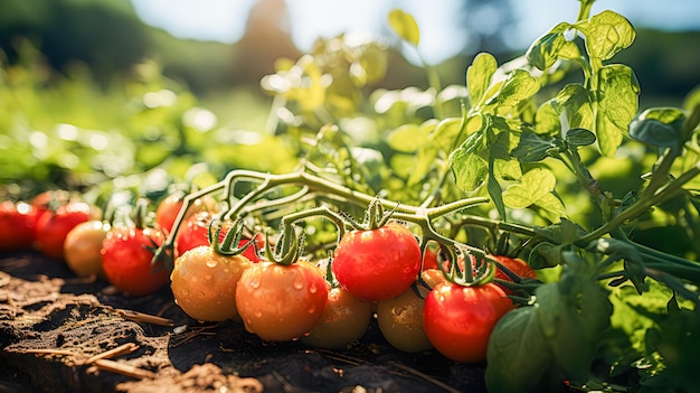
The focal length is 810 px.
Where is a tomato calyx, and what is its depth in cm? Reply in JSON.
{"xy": [371, 217], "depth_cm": 32.4}
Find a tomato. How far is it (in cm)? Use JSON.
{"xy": [281, 299], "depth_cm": 31.3}
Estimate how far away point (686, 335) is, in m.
0.292
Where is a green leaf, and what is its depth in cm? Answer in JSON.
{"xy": [615, 105], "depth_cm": 32.9}
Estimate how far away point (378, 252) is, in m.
0.316
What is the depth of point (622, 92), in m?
0.328
